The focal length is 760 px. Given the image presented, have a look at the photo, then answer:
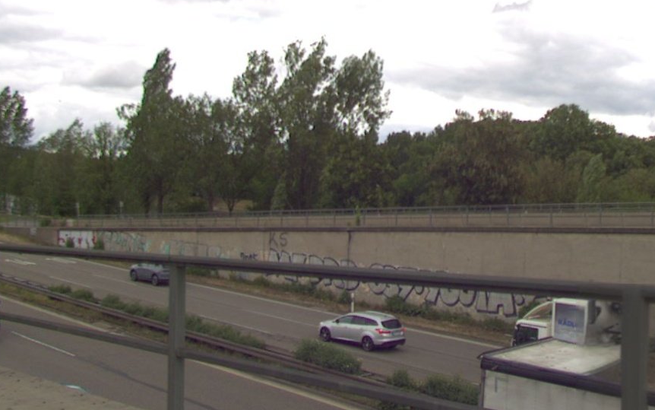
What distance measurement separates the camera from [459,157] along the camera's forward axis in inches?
2010

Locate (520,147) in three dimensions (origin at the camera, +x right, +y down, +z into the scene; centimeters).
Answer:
(1259, -363, 4883)

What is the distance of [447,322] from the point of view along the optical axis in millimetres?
40520

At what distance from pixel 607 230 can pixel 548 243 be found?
7.25 metres

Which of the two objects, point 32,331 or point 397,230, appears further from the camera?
point 397,230

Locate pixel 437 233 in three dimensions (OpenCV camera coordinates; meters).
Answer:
(6.02, 1.49, 41.22)

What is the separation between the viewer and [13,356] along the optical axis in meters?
30.8

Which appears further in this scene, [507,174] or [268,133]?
[268,133]

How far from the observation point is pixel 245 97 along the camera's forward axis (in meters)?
74.1

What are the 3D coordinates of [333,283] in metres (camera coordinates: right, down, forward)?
(0.41, 4.70, 47.08)

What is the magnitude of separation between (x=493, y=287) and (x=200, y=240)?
2605 cm

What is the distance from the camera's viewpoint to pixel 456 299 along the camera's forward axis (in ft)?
133

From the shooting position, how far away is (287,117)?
73132 mm

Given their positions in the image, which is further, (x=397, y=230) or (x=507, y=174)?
(x=507, y=174)

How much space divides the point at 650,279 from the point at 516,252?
6.87 m

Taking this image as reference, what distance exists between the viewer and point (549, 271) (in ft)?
120

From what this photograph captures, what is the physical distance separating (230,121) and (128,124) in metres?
11.6

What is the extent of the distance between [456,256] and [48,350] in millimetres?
20526

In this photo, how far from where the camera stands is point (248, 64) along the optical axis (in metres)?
72.0

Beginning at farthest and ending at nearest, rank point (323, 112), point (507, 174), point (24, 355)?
point (323, 112) → point (507, 174) → point (24, 355)

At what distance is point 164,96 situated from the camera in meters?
79.8

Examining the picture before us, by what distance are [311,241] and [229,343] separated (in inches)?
727

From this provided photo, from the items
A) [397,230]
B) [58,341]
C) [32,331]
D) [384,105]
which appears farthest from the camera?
[384,105]
